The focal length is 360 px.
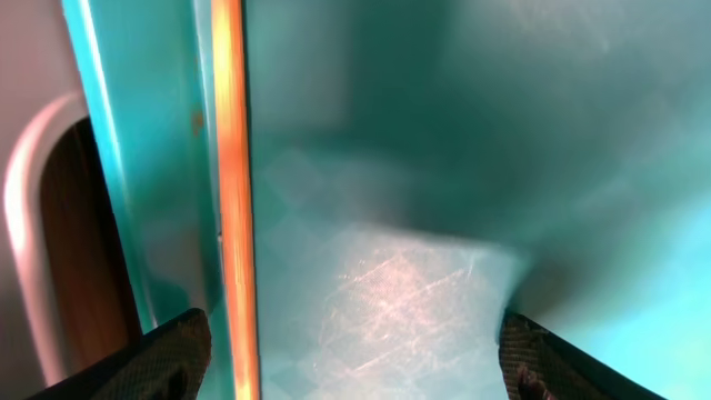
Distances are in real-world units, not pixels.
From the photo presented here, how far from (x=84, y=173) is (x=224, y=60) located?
40 mm

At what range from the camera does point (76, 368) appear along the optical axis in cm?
8.7

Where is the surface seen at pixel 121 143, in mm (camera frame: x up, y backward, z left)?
(11, -69, 46)

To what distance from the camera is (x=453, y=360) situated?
4.15 inches

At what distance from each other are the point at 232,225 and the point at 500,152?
63 mm

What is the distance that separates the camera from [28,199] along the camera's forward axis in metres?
0.07

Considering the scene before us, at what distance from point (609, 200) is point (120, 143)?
0.10 metres

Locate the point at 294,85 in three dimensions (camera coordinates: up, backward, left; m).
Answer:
(0.024, -0.075, 0.013)

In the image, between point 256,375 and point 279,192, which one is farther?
point 256,375

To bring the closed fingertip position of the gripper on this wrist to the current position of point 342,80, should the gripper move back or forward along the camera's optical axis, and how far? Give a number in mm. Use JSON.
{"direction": "back", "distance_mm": 21}

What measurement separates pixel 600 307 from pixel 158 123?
0.370 feet

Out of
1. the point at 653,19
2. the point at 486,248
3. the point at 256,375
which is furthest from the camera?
the point at 256,375

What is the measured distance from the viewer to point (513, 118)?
0.07 m

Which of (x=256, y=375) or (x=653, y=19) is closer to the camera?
(x=653, y=19)

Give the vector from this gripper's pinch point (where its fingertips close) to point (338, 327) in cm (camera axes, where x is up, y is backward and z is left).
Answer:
(-0.3, -0.9, 0.5)

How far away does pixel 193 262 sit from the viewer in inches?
3.40

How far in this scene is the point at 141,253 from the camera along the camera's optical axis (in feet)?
0.26

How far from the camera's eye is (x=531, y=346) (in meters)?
0.08

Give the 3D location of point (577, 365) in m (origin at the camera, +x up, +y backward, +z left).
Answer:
(-0.030, -0.066, -0.041)

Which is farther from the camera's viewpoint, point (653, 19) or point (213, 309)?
point (213, 309)

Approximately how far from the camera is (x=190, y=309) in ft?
0.30

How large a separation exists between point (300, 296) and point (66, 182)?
6.0 centimetres

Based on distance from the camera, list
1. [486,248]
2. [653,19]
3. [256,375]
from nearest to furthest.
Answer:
[653,19] → [486,248] → [256,375]

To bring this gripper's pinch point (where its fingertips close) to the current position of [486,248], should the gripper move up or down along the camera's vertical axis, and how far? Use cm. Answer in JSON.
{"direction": "up", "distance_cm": 2.2}

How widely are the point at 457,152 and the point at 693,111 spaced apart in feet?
0.15

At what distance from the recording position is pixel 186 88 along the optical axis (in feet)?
0.23

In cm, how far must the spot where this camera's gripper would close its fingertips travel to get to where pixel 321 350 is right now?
2.1
